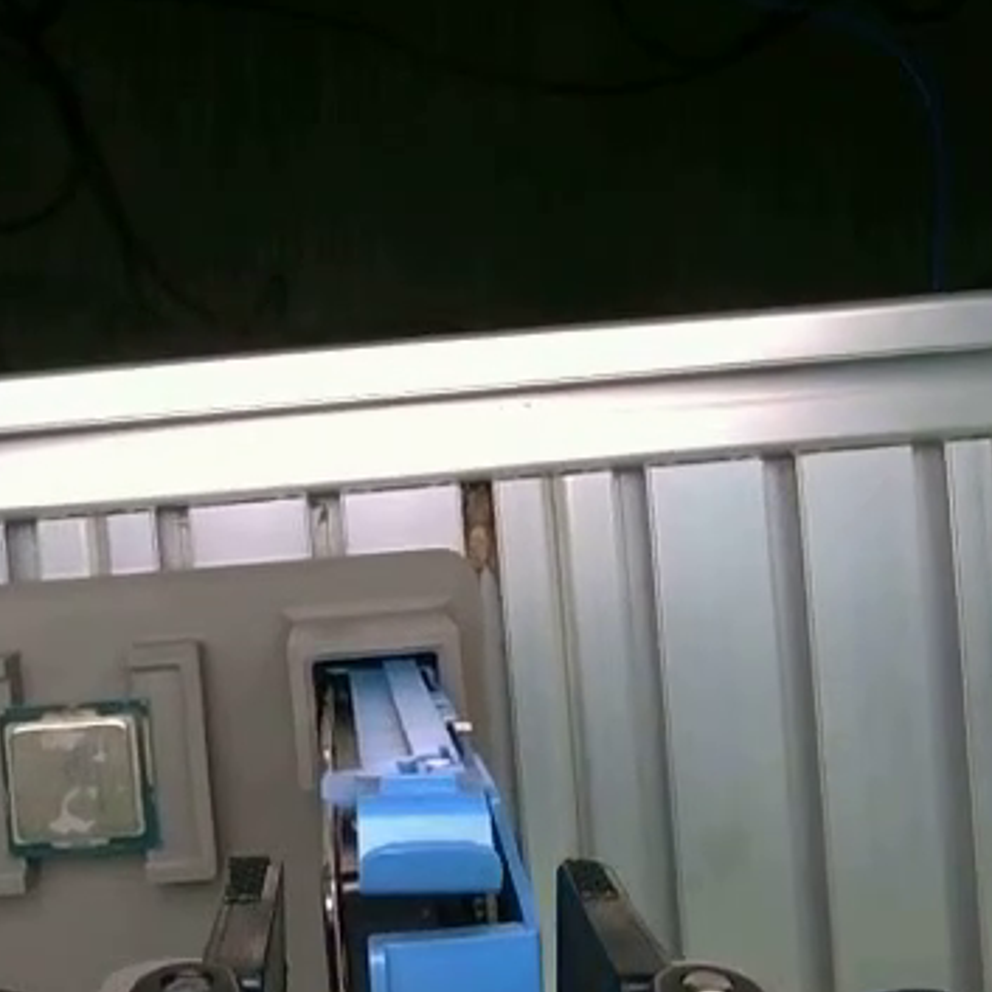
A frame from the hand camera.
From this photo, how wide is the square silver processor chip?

About 3.3 cm.

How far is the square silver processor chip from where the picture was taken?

About 26.9 cm.

